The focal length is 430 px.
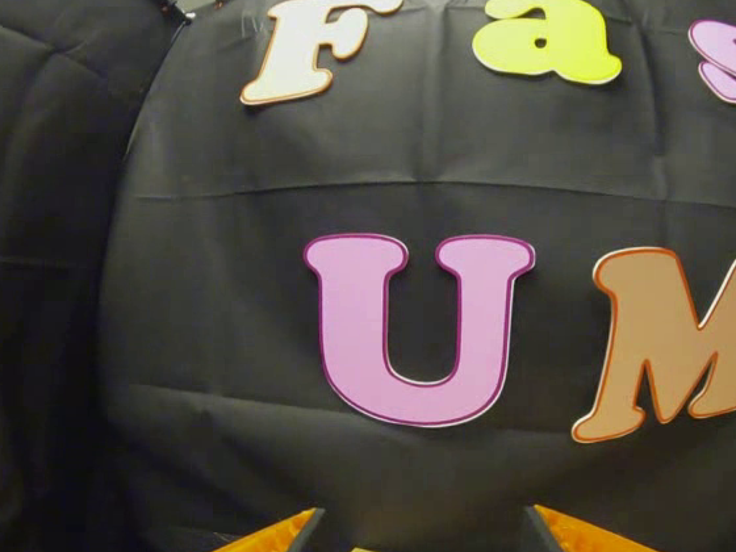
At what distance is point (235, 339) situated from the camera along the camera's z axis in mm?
638

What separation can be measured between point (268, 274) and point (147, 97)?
511 mm

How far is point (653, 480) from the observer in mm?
438

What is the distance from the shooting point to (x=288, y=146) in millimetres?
627

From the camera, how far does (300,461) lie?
0.60m

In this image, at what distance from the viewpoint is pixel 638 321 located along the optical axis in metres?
0.44

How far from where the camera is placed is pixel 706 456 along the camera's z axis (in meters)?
0.41

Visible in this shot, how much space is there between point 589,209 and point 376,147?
31.1 centimetres

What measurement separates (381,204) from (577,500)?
1.909ft

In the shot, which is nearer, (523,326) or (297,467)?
(523,326)

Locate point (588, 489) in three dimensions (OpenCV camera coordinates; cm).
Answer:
(32.0, 35.7, 47.6)

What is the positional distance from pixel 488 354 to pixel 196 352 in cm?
46.8

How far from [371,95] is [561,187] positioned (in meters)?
0.32

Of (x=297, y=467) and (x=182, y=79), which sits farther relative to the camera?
(x=182, y=79)

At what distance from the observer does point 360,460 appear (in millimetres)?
580

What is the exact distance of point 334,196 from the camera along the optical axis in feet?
1.97

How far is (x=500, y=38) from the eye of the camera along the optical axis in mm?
520

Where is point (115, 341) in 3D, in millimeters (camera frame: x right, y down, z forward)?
(-480, 123, 671)

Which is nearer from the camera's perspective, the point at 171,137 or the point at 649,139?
the point at 649,139

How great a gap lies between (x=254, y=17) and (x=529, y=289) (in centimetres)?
78.4

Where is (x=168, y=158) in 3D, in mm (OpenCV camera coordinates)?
(-370, -250, 680)
